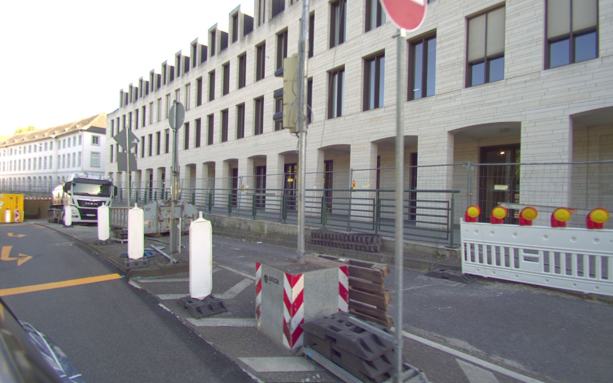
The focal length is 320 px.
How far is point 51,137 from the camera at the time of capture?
2551 inches

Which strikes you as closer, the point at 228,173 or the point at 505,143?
the point at 505,143

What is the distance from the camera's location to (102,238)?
12.1 m

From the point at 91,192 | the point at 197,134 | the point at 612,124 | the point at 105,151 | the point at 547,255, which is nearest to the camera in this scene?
the point at 547,255

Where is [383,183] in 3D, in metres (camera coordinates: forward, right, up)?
(17.59, 4.51, 0.35)

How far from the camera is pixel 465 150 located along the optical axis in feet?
46.9

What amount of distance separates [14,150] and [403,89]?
4180 inches

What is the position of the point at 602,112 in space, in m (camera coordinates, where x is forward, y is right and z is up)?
(9.60, 9.06, 2.29)

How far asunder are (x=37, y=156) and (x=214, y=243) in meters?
82.3

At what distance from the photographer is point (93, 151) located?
190 ft

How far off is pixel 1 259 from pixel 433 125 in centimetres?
1436

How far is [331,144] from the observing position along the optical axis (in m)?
16.7

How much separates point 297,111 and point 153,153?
37.6 metres

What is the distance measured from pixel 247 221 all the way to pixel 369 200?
5676 millimetres

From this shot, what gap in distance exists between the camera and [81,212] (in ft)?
68.4

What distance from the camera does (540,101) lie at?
984cm

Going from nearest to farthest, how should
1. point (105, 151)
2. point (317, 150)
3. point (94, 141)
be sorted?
point (317, 150)
point (105, 151)
point (94, 141)

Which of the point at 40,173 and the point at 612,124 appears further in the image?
the point at 40,173

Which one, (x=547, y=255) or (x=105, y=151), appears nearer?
(x=547, y=255)

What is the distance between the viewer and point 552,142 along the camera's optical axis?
9552 mm

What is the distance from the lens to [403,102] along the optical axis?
7.69 feet

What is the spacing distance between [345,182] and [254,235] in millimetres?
8710

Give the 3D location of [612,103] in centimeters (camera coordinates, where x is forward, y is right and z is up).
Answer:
(858, 837, 226)
